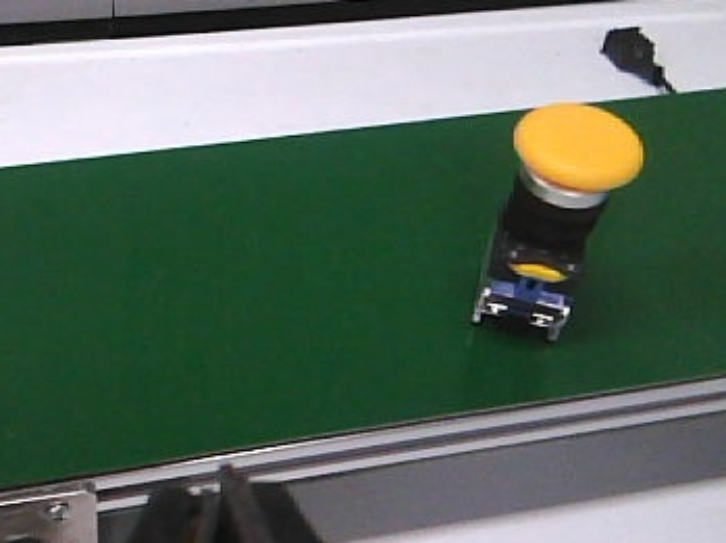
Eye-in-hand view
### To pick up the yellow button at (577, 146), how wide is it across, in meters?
about 0.038 m

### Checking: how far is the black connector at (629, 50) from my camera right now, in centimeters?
about 57.7 cm

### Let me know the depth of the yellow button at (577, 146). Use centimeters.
about 31.9 cm

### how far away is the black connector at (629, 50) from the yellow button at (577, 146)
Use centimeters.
about 30.0 cm

